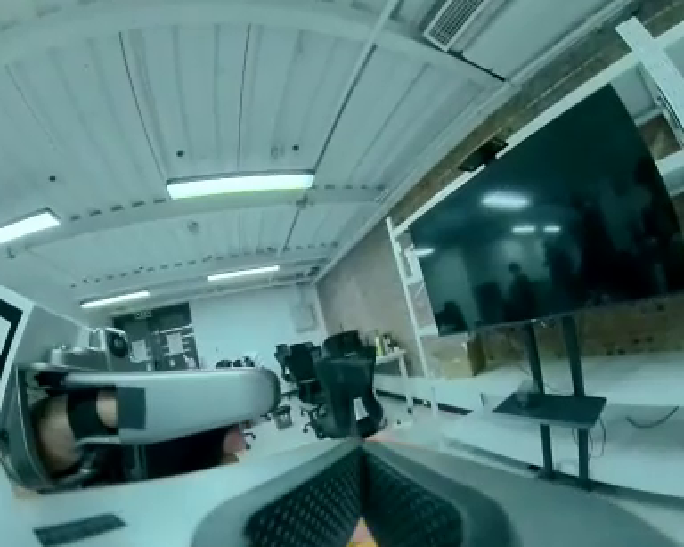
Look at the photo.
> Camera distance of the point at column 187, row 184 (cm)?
Around 184.8 cm
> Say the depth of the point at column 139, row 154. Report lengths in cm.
Around 184.5 cm
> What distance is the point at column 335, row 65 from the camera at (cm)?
Around 162.6 cm
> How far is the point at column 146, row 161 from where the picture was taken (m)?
Around 1.950 m
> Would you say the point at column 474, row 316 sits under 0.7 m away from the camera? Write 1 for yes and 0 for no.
0
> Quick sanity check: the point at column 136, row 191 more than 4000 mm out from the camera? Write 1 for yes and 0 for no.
0
